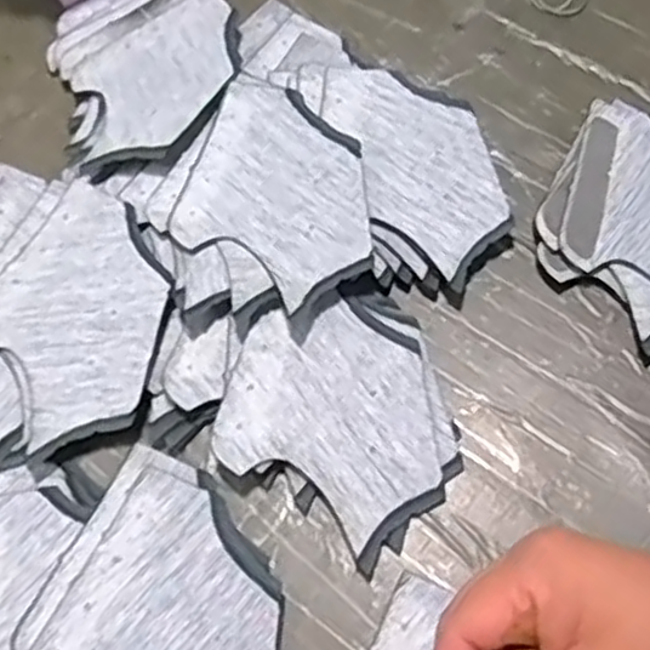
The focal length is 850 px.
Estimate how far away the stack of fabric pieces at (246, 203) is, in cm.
46.6
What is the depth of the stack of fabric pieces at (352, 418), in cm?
42.5
